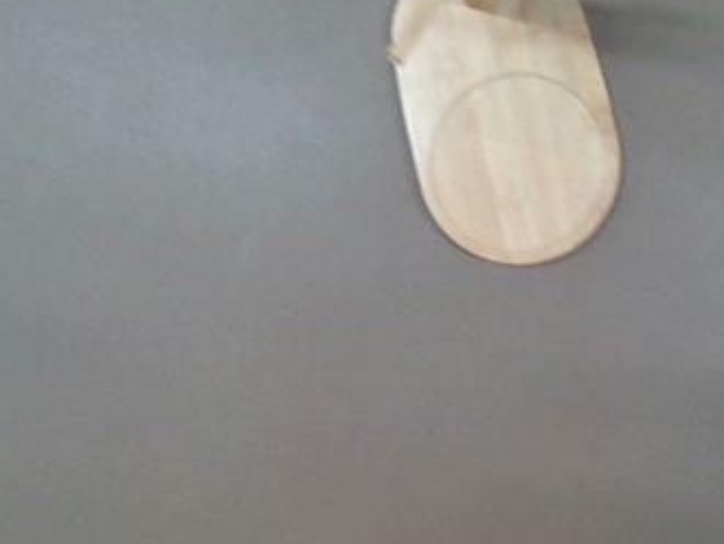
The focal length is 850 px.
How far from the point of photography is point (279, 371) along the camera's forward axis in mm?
622

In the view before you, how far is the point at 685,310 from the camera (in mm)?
582

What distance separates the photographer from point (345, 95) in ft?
2.005

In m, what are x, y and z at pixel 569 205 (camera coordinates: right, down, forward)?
(0.143, -0.045, 0.583)

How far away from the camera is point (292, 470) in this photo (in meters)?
0.623

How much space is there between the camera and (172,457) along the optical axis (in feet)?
2.084

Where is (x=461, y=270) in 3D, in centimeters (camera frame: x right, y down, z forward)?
(7.2, 0.0, 60.3)

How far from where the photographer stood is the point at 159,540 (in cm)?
63.9

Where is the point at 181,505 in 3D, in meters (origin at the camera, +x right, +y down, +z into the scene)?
(-0.134, 0.175, 0.636)

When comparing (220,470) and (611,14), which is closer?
(611,14)

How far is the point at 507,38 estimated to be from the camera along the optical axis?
585 millimetres

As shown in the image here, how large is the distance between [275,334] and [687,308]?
0.967 ft

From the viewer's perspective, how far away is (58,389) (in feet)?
2.117

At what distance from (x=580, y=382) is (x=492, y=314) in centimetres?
8.0

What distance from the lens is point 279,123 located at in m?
0.618

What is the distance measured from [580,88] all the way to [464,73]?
3.13 inches

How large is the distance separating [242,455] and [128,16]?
32.0 centimetres

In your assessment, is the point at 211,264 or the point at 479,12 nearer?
the point at 479,12

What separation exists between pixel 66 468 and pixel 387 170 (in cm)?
32.5

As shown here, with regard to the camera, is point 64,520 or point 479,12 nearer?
point 479,12

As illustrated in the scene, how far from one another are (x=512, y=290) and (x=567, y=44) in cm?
17.0
